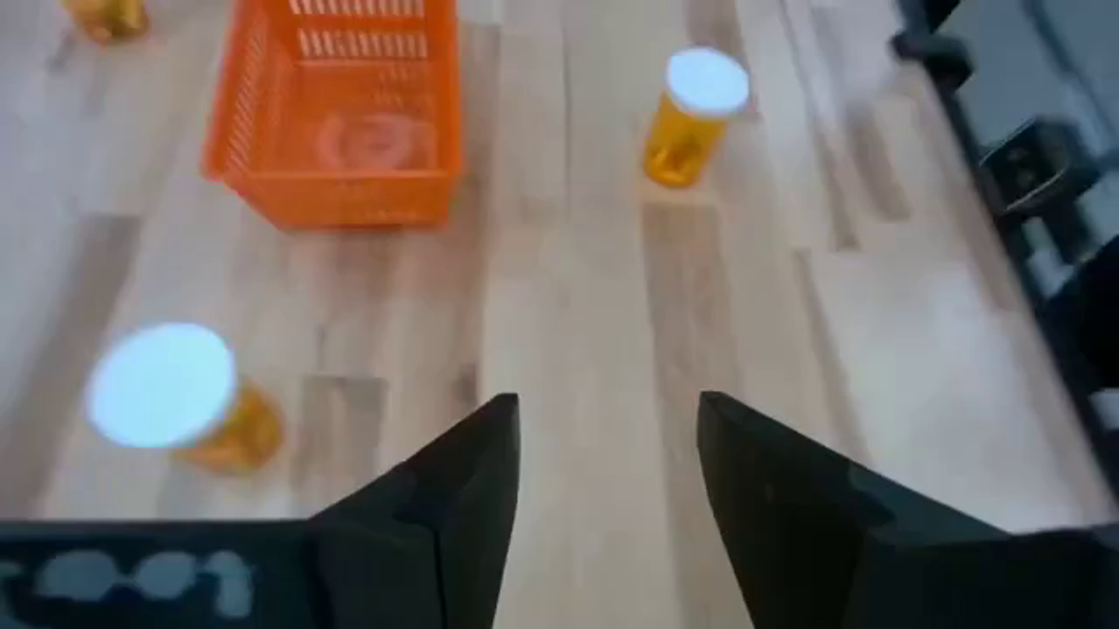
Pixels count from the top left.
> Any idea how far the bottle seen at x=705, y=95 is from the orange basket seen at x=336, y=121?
about 21.1 cm
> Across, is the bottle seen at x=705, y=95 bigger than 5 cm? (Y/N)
N
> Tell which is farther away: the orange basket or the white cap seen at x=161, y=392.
the orange basket
